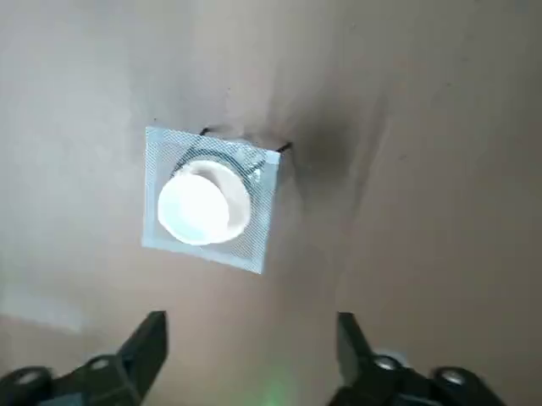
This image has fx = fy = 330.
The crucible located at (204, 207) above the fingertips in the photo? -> Yes
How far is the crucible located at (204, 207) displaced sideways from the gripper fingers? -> Left by 5.5 cm
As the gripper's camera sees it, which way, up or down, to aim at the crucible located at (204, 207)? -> Up
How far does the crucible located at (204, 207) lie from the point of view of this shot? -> Roughly 30.7 cm
